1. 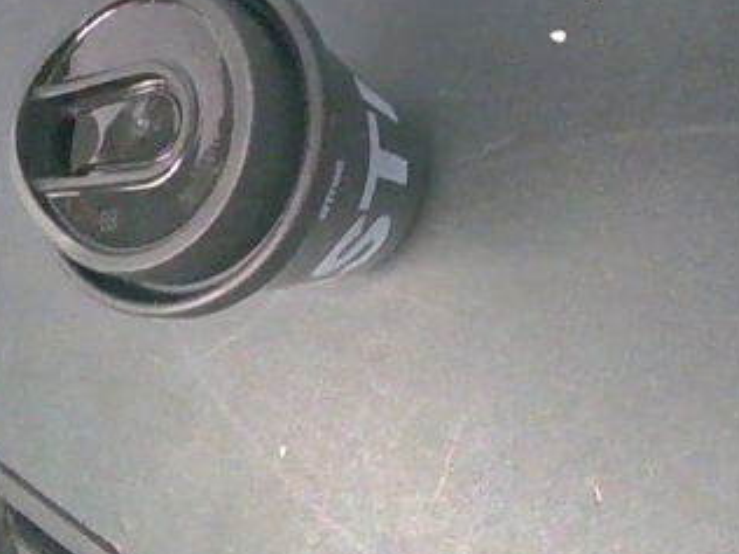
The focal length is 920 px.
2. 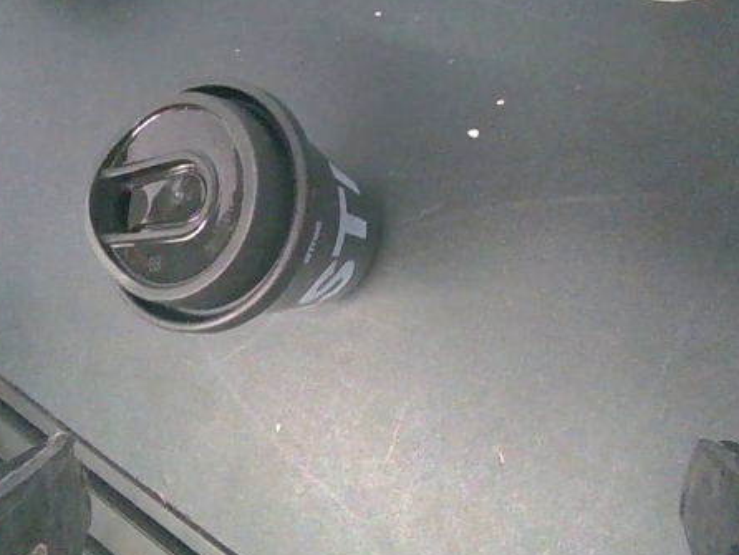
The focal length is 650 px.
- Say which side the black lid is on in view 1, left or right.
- Left
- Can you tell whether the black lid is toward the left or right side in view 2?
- Left
